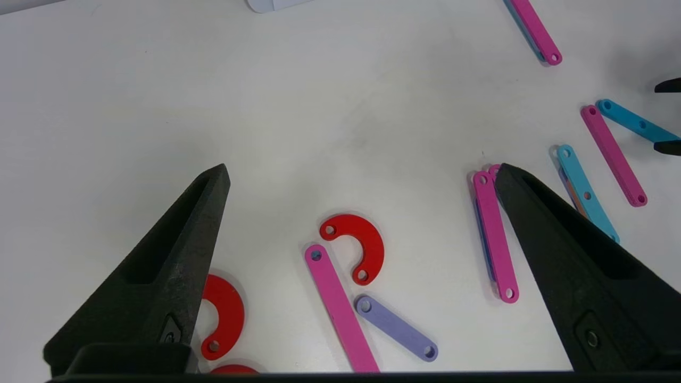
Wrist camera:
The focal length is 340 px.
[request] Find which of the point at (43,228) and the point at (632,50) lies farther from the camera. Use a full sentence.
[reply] As for the point at (43,228) and the point at (632,50), the farther away is the point at (632,50).
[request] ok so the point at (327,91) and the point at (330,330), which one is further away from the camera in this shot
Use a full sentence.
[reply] Looking at the point at (327,91) and the point at (330,330), the one further back is the point at (327,91).
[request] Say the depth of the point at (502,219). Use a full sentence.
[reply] The photo places the point at (502,219) at a depth of 35.1 cm.
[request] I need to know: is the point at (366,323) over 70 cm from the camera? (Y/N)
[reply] N
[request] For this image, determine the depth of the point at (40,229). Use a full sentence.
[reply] In camera coordinates, the point at (40,229) has a depth of 27.8 cm.
